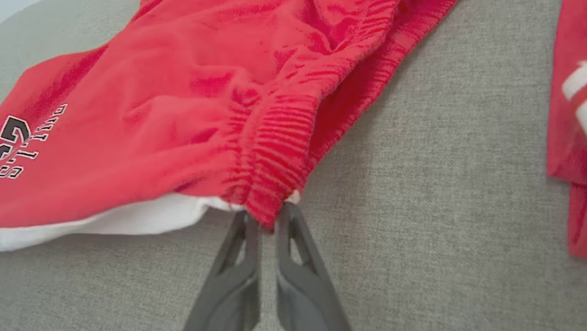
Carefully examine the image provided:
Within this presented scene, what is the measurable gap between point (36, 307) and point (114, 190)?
3.50 inches

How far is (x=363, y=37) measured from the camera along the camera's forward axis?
0.164 meters

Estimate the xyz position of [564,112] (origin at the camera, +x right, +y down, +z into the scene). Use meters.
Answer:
(0.085, -0.017, 0.125)

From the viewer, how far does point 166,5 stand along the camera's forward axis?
0.256 metres

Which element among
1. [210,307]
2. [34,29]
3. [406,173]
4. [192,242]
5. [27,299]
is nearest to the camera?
[210,307]

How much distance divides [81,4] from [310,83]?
355mm

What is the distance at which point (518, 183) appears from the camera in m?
0.127

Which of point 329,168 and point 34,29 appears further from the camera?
point 34,29

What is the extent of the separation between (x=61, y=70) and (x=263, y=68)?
0.169 m

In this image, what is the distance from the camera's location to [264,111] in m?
0.138

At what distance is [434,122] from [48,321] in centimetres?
19.3

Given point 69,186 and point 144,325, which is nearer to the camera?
point 144,325

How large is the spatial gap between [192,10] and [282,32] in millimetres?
90

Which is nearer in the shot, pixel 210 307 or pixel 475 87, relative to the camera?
pixel 210 307

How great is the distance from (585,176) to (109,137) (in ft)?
0.654

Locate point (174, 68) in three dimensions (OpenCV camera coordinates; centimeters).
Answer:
(-6.1, -5.0, 20.3)

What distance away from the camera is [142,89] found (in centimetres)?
20.6

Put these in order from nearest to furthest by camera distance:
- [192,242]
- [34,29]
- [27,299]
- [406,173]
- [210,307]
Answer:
[210,307]
[406,173]
[192,242]
[27,299]
[34,29]

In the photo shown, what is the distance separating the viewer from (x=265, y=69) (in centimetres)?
18.1

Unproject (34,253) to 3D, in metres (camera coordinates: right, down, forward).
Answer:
(-0.139, 0.047, 0.204)

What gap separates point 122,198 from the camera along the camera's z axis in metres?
0.149

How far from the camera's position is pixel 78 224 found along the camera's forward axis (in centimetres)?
17.1

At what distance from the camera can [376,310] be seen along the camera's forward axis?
0.125 metres
